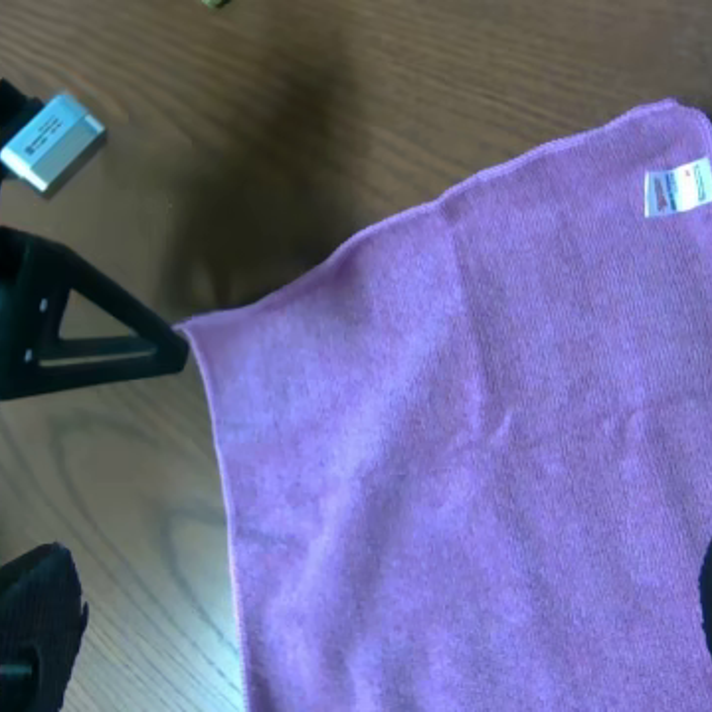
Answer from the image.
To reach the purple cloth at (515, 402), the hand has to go right.
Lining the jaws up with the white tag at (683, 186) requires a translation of 14.9 cm to the right and 1.5 cm up.
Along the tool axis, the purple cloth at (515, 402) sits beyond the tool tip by 21.4 cm.
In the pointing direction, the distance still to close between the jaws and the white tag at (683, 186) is 24.8 cm.
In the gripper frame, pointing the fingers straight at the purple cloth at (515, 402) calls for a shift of 6.9 cm to the right and 8.7 cm down.
